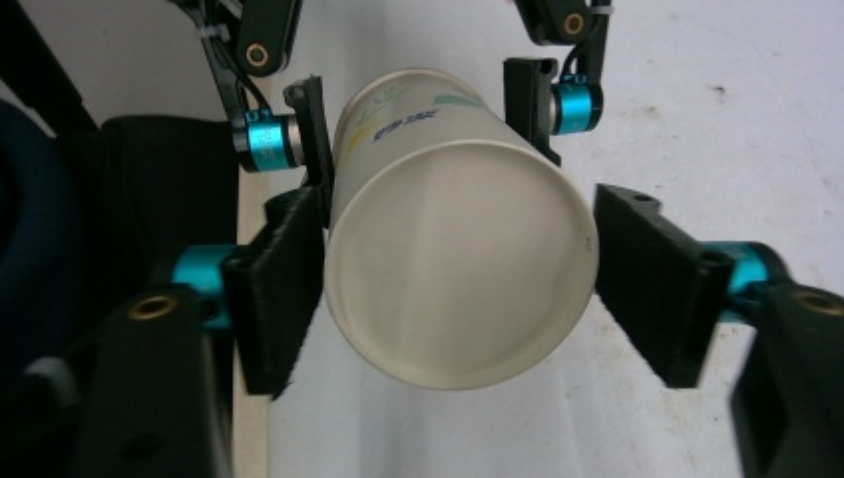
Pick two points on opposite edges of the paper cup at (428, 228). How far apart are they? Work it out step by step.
True size ~ 4.8 cm
Endpoints: (333, 221), (595, 241)
Size in the image = sqrt((595 - 333)**2 + (241 - 221)**2) = 263 px
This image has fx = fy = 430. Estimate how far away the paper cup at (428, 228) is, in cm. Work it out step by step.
Depth = focal length * true size / size in the image = 430 * 4.8 / 263 = 7.8 cm
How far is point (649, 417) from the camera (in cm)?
17.7
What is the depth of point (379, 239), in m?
0.08
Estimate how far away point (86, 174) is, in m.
0.30
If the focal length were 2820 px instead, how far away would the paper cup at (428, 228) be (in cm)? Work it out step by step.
Depth = focal length * true size / size in the image = 2820 * 4.8 / 263 = 51.5 cm
